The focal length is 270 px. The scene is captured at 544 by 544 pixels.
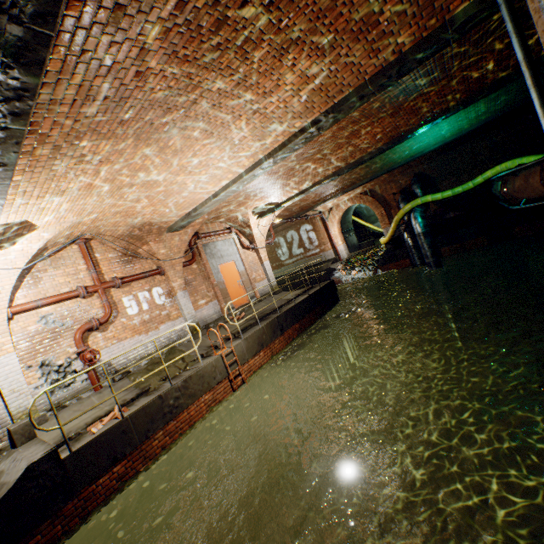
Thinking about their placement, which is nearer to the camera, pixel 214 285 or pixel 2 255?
pixel 2 255

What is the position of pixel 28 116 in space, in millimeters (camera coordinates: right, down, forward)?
(-2495, -1598, 2787)

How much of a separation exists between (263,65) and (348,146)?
5.72m

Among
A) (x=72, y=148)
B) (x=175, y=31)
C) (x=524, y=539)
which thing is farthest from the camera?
(x=524, y=539)

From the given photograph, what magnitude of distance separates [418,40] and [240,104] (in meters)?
2.99

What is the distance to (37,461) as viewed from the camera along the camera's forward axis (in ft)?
15.7

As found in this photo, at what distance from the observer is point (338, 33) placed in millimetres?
3879

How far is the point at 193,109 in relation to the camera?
4398 mm

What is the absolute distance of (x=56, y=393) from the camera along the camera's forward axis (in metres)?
6.98

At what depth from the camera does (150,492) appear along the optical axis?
600 centimetres

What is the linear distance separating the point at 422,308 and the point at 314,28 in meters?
17.0

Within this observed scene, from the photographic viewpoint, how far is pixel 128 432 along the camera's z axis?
594 cm

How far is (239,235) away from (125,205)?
269 inches

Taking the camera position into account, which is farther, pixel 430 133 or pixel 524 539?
pixel 430 133

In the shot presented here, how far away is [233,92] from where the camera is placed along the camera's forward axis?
436 cm

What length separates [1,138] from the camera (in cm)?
292

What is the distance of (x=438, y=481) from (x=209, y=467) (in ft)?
20.8

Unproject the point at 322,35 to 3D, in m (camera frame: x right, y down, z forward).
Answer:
(0.71, -3.34, 3.83)

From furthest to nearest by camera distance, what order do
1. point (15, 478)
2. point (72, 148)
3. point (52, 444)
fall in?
point (52, 444) > point (15, 478) > point (72, 148)

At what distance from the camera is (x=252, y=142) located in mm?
5852

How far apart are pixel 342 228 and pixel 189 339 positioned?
17830 millimetres

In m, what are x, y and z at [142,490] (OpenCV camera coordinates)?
(-2.81, 4.72, 5.89)
